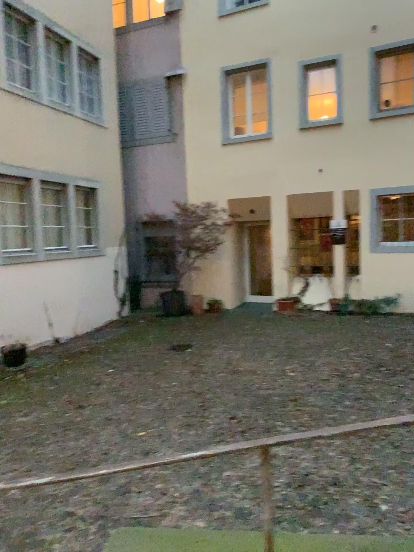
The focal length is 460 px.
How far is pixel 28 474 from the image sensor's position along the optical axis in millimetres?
3477

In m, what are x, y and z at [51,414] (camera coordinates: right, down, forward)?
(-1.57, 1.47, 4.65)

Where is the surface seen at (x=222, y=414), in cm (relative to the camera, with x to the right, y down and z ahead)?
(16, 143, 452)

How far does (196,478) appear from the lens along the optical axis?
3336 millimetres

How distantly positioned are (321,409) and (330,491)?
1.51 metres

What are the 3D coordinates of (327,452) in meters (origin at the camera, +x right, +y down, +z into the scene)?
(0.93, 1.41, 3.51)

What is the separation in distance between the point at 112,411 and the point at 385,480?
2703mm

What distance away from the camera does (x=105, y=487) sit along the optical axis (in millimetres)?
3291

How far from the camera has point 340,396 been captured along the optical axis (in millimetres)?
4738

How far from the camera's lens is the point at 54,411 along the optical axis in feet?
15.4

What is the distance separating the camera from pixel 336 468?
3271mm

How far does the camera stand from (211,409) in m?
4.64

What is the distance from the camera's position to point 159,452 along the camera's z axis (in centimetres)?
375

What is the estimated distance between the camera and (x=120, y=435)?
4133 millimetres
